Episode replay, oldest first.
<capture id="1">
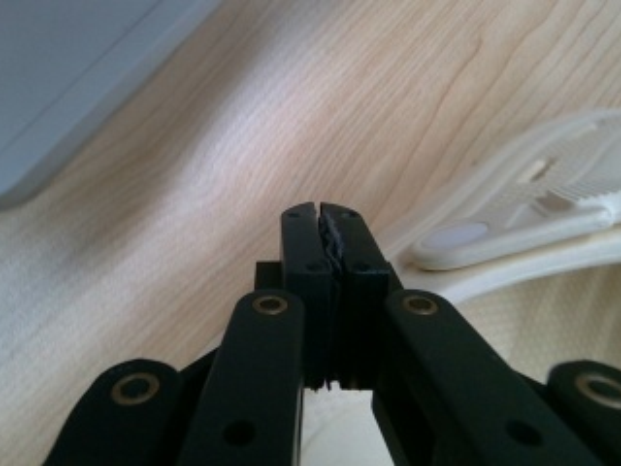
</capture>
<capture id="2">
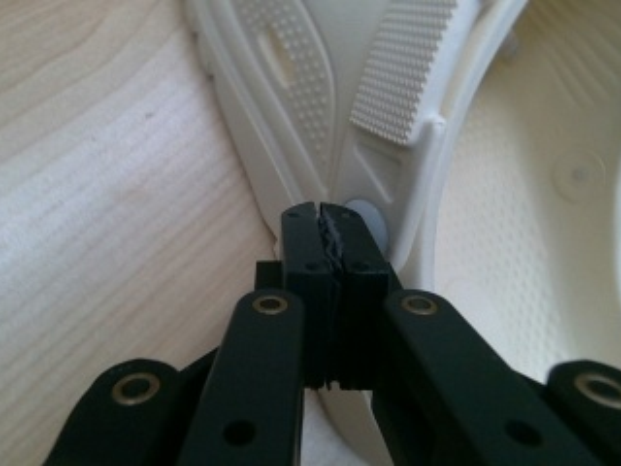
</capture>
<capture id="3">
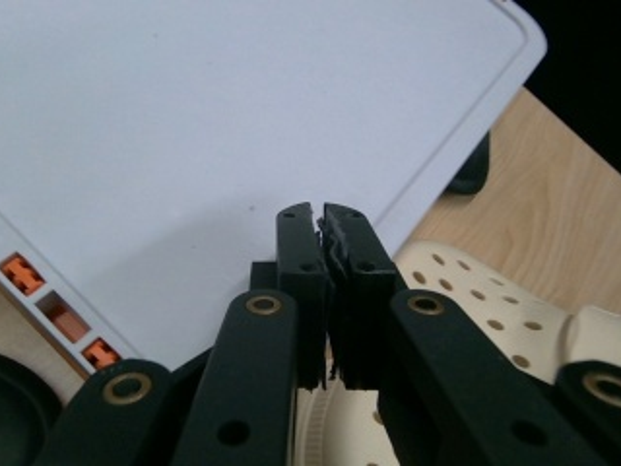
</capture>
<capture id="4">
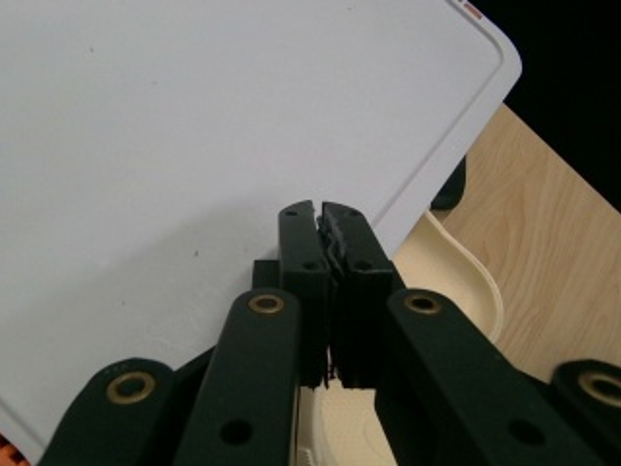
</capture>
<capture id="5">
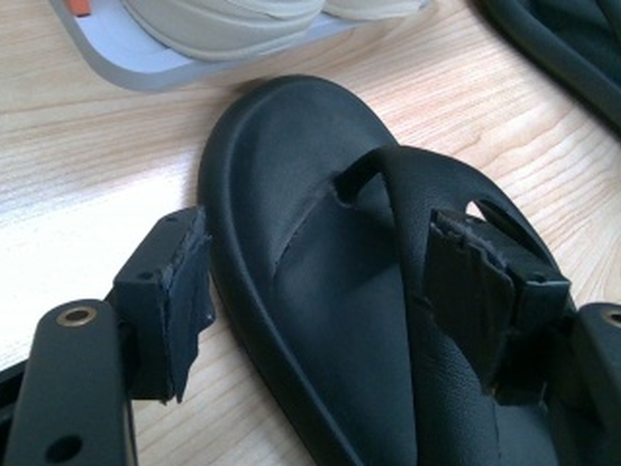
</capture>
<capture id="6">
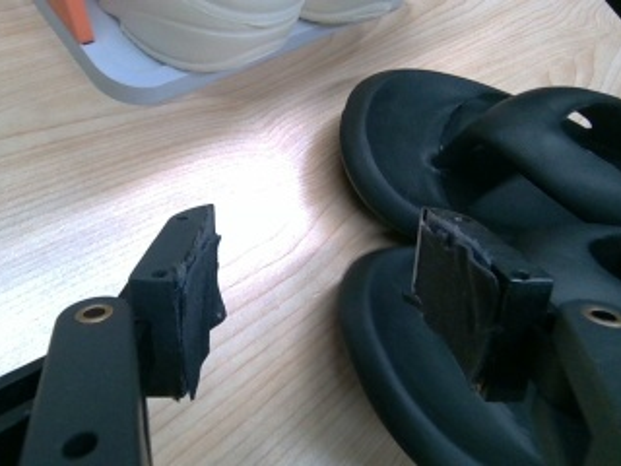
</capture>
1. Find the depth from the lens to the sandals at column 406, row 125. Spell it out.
Twenty-three centimetres
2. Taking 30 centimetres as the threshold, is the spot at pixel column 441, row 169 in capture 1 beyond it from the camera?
No
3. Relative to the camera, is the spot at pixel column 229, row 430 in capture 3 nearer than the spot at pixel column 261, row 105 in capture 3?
Yes
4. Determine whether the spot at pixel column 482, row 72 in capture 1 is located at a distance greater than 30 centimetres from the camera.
No
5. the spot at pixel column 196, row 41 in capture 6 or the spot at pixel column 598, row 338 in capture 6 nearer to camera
The spot at pixel column 598, row 338 in capture 6
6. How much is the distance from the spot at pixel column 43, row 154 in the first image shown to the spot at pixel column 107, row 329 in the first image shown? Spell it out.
Six centimetres
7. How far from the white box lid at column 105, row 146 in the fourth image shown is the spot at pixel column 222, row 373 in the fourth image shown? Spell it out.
Eight centimetres
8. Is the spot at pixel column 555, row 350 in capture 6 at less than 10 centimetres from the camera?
Yes
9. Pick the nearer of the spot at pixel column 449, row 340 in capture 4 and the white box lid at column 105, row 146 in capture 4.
The spot at pixel column 449, row 340 in capture 4
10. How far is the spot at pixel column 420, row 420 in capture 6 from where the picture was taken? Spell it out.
Fifteen centimetres
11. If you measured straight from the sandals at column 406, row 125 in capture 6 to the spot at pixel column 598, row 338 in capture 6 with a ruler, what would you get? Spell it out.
Eighteen centimetres
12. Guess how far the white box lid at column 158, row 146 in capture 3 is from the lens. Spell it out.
Twelve centimetres
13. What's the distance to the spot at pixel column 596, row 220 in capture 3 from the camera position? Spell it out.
Forty-five centimetres
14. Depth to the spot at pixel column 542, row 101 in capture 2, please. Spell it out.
Nineteen centimetres
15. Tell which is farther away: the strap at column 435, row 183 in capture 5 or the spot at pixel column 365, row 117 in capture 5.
The spot at pixel column 365, row 117 in capture 5
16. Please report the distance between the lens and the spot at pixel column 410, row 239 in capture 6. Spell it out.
Twenty-three centimetres
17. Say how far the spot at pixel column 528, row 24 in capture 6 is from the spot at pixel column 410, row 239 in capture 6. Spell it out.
Twenty-eight centimetres
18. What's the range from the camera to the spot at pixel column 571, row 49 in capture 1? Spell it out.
Twenty-two centimetres
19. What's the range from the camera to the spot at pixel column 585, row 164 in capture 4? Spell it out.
Fifty-three centimetres
